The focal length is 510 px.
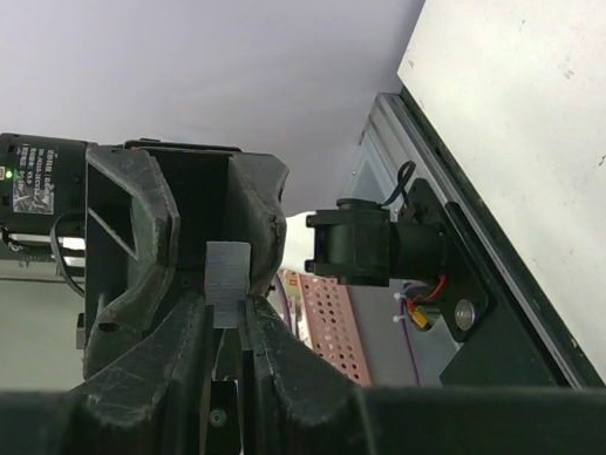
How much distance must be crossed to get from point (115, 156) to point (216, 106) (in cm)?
59.0

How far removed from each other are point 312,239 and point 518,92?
236 mm

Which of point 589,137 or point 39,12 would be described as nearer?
point 589,137

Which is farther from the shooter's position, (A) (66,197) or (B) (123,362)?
(A) (66,197)

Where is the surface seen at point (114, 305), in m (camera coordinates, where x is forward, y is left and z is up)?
(0.168, 0.065, -0.027)

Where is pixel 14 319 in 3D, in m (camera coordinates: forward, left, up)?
(3.010, 1.830, -0.586)

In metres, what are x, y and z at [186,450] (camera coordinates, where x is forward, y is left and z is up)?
(0.082, 0.019, -0.037)

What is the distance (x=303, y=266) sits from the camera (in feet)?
1.774

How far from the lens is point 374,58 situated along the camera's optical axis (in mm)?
735

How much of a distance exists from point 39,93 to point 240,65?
284 mm

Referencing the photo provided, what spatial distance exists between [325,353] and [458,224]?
0.281m

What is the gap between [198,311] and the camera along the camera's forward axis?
0.389ft

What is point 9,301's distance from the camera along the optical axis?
3.098m

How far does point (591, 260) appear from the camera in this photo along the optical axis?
408 millimetres

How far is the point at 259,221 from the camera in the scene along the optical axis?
0.468 feet

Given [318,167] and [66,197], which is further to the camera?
[318,167]

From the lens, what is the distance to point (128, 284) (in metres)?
0.193

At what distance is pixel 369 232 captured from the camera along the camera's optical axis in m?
0.519

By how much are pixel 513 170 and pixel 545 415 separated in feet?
1.629

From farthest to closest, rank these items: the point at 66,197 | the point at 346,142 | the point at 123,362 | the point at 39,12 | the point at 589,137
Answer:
the point at 346,142 > the point at 39,12 > the point at 589,137 > the point at 66,197 > the point at 123,362

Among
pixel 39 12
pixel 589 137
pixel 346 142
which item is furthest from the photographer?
pixel 346 142

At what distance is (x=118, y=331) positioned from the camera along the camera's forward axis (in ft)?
0.590
